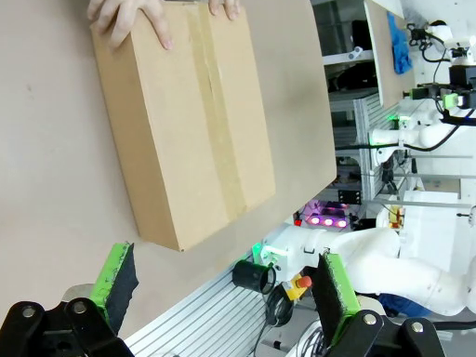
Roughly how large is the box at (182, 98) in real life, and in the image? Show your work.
Physical size ≈ 34.7 cm
Opposite edges: (165, 5), (209, 235)
Apparent size = √((209 − 165)² + (235 − 5)²) = 234 px
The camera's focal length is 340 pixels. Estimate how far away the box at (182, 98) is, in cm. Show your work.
Depth = focal length × physical size ÷ apparent size = 340 × 34.7 ÷ 234 = 50.4 cm
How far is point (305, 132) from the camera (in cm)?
91.2
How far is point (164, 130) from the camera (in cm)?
44.4
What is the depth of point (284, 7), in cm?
83.1
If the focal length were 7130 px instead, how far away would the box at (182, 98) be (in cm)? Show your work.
Depth = focal length × physical size ÷ apparent size = 7130 × 34.7 ÷ 234 = 1057.3 cm
